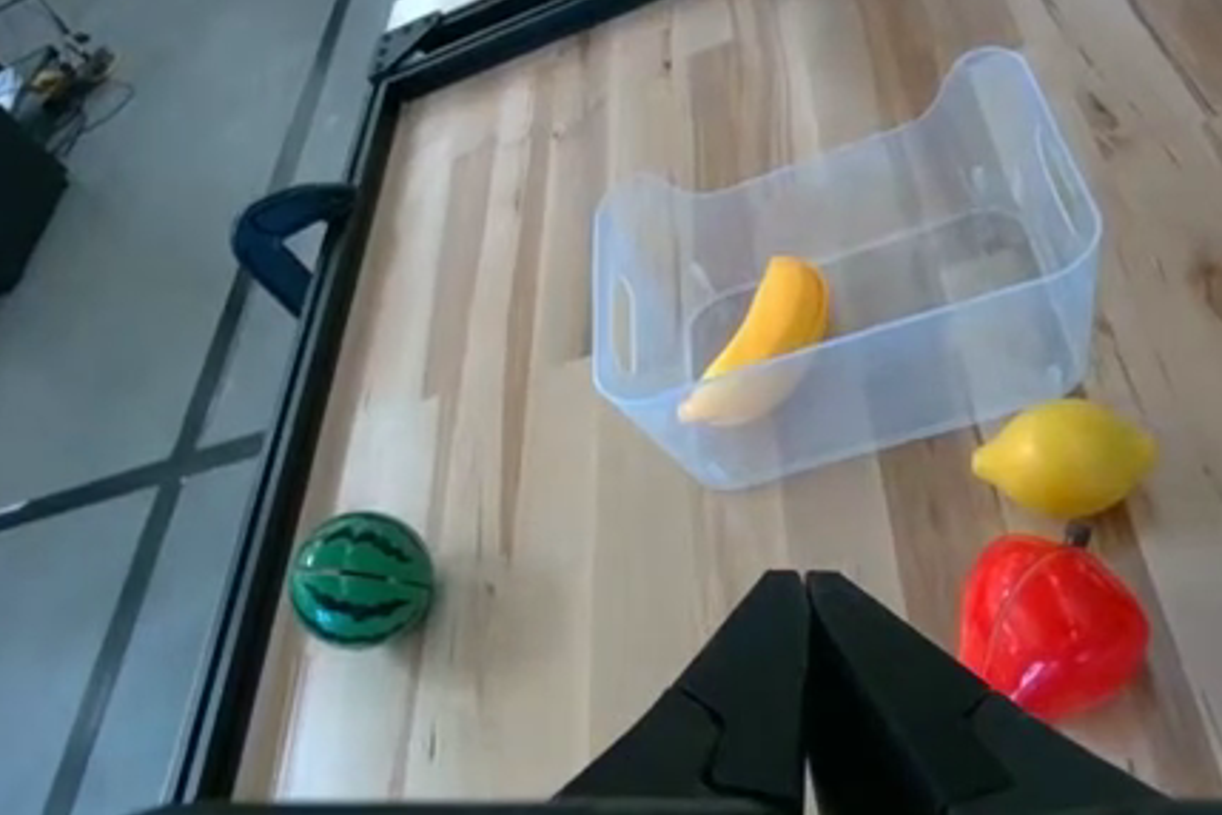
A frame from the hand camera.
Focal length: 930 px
**If the yellow banana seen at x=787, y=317 is handed over to where the pepper seen at x=1052, y=616 sits, which way does it travel in the image, left or right?**
right

**If the image were rotated 180 degrees, which side of the pepper seen at x=1052, y=616 would the yellow banana be on, left or right?**
right

**If the photo were a map with north at the top, would the yellow banana be south of the pepper seen at x=1052, y=616?**
no

